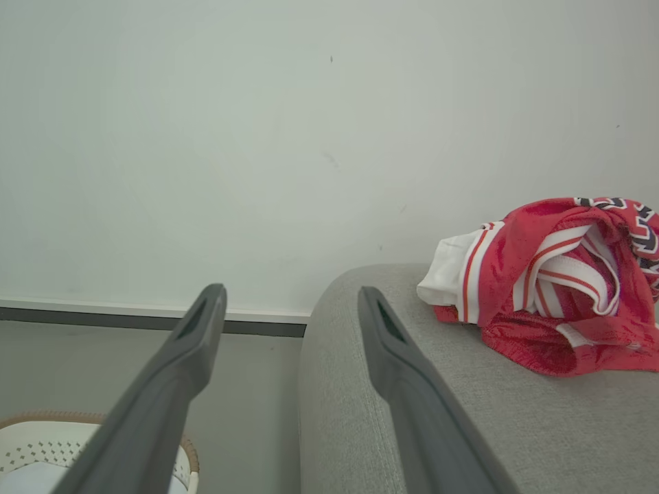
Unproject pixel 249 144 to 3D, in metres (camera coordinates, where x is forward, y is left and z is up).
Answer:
(0.622, 0.151, 0.191)

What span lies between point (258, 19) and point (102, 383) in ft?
2.411

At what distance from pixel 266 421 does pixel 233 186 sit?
18.12 inches

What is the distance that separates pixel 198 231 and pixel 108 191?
19.0 cm

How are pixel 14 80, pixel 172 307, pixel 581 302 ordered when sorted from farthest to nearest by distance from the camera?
pixel 172 307 > pixel 14 80 > pixel 581 302

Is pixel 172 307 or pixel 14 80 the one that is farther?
pixel 172 307

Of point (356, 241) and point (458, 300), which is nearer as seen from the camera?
point (458, 300)

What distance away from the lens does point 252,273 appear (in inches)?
28.98

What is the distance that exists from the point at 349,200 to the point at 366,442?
1.640ft

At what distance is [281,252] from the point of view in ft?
2.374

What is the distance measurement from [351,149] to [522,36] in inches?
13.15

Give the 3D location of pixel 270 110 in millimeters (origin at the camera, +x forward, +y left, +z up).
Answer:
(603, 107, 243)

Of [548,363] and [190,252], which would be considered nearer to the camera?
[548,363]

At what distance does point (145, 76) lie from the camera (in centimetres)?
55.5

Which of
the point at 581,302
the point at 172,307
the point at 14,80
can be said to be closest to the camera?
the point at 581,302

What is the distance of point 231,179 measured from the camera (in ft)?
2.114

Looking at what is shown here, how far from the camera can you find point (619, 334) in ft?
0.805

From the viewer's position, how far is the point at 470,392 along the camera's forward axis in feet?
0.888

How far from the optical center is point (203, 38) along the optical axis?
21.44 inches

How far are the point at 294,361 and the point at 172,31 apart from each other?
676 mm

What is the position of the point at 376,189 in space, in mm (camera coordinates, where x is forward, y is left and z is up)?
(687, -90, 113)

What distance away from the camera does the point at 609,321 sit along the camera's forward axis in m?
0.243

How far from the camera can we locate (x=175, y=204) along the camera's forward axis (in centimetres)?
65.2
